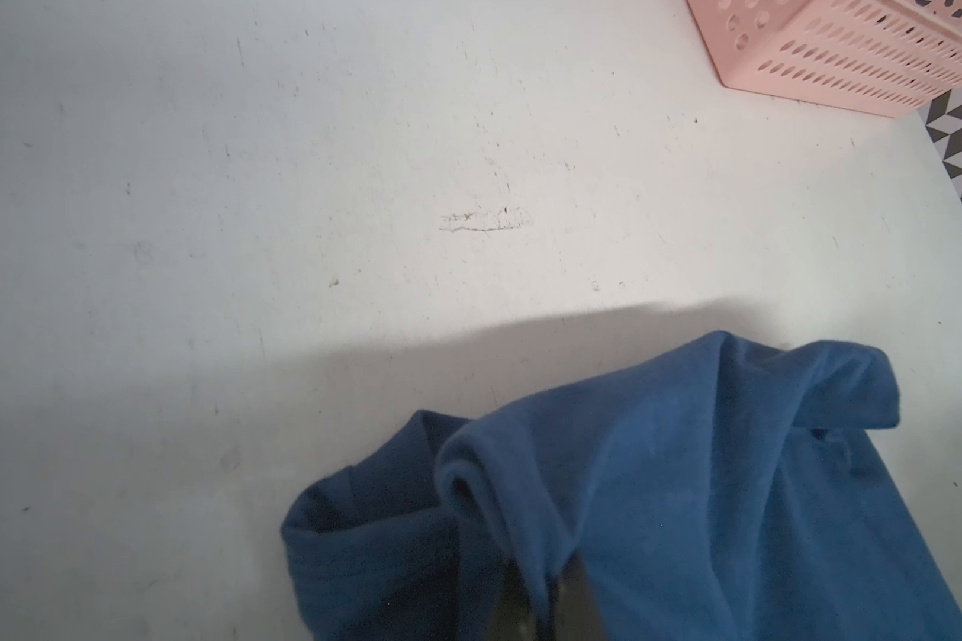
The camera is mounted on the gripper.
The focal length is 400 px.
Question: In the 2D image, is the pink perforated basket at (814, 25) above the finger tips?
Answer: yes

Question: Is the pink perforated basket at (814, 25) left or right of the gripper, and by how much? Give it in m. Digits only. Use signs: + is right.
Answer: 0.187

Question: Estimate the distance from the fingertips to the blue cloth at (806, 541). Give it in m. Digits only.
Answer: 0.133

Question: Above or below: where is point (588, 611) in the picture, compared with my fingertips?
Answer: below

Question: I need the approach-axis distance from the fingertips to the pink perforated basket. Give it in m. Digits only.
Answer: 0.232

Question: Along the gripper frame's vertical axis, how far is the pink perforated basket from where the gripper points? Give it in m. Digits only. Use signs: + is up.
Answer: 0.122

